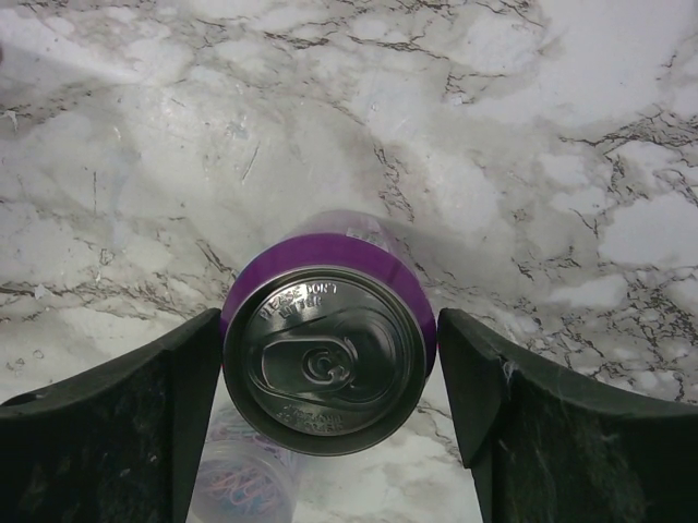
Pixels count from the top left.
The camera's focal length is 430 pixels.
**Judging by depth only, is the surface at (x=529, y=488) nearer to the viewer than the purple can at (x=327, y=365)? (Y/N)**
Y

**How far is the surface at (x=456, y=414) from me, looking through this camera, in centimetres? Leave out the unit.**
12.7

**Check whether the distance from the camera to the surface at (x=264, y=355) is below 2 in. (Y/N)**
N

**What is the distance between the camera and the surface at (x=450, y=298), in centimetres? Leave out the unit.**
22.8

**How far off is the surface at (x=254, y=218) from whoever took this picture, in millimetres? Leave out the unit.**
221

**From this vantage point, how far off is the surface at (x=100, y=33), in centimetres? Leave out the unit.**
20.5

